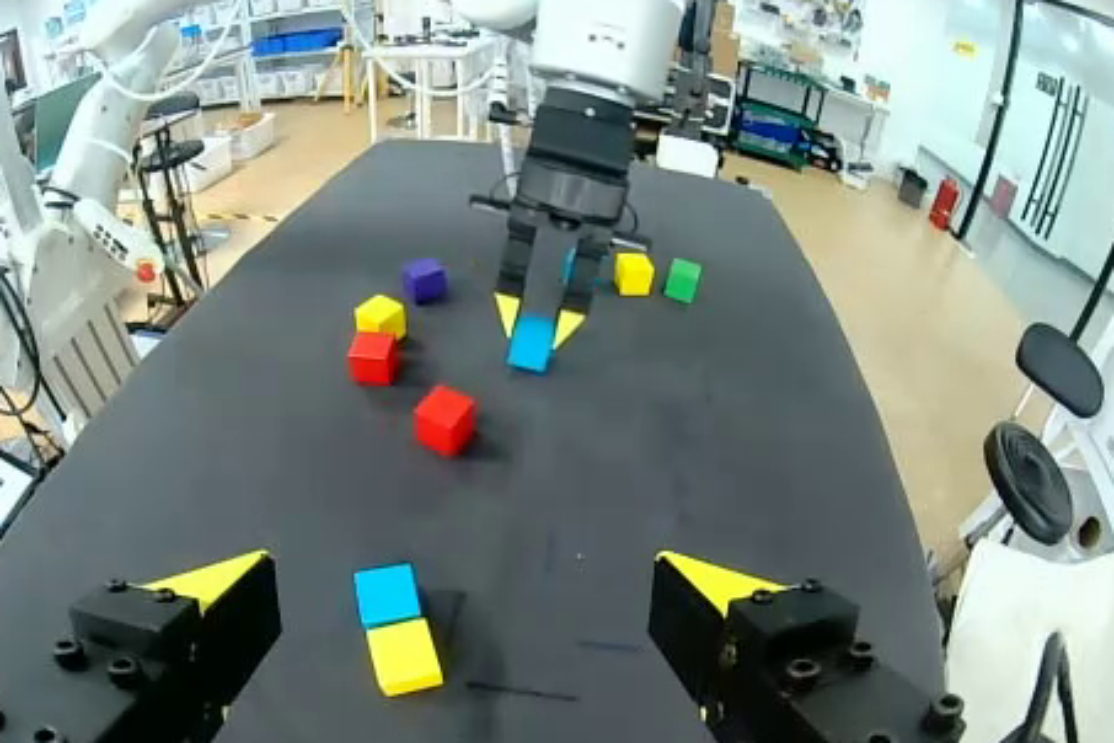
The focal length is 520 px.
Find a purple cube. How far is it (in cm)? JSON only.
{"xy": [426, 284], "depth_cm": 46.5}
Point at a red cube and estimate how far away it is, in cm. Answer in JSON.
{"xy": [448, 414], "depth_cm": 33.6}
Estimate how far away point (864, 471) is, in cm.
33.6
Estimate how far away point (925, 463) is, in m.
1.254
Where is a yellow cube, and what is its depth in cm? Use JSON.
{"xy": [404, 655], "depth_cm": 22.0}
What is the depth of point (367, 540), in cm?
29.9
